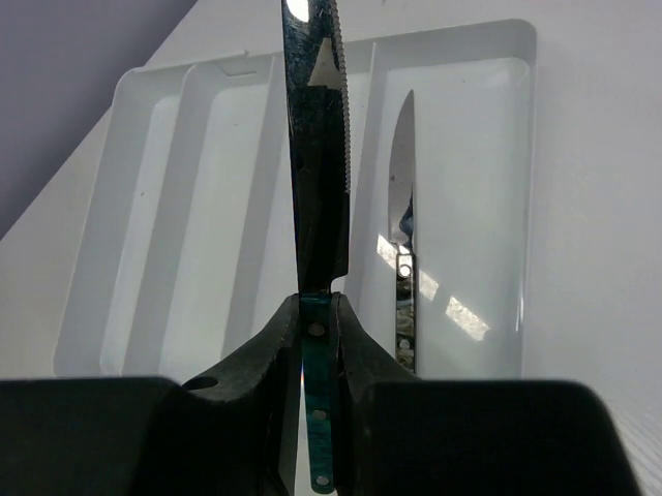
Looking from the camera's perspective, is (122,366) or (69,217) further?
(69,217)

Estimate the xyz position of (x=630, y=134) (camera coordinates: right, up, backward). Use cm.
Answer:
(17.7, 6.9, -24.1)

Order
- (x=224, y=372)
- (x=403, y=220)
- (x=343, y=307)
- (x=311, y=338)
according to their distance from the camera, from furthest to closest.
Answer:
(x=403, y=220) → (x=343, y=307) → (x=311, y=338) → (x=224, y=372)

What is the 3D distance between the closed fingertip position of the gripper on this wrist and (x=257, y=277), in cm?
16.3

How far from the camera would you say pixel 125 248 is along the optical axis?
1.217ft

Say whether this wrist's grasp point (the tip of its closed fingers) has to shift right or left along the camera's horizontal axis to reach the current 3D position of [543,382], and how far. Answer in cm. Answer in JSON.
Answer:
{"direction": "right", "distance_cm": 2.3}

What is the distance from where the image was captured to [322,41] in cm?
10.2

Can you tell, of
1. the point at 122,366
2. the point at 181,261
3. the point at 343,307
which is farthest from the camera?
the point at 181,261

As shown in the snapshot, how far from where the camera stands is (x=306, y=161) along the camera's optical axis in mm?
111

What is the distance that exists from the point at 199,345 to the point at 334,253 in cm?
23.2

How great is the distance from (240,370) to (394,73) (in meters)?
0.279

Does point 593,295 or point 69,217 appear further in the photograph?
point 69,217

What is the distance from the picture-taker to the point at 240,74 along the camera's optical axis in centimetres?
34.9

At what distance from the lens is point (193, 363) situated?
12.31 inches

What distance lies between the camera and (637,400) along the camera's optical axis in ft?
0.690

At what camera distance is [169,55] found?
40.9 centimetres

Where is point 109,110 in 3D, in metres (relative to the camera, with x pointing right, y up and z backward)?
(-0.234, 0.147, -0.423)

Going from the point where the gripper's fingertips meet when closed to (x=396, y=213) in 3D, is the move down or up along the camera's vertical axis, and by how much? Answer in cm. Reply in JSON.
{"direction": "up", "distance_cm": 4.5}

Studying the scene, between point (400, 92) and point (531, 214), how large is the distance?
130mm

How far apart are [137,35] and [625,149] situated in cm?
45.1

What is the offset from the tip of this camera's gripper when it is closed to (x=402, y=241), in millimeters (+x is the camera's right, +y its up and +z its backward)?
(51, 26, -121)

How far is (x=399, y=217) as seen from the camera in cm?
27.5

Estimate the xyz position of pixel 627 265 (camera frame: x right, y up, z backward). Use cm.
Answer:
(16.5, -0.8, -22.6)

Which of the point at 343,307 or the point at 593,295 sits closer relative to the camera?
the point at 343,307

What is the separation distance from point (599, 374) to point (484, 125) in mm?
165

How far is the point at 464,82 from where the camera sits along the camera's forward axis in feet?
0.931

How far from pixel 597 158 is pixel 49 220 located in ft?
1.623
